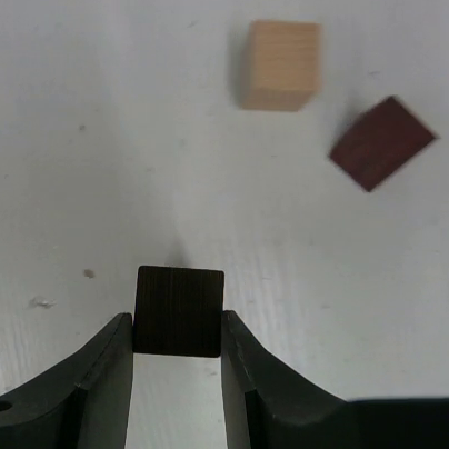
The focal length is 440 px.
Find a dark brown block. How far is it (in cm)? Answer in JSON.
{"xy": [387, 136], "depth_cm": 20.2}
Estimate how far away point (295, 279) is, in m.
0.222
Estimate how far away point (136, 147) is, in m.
0.213
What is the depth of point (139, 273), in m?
0.149
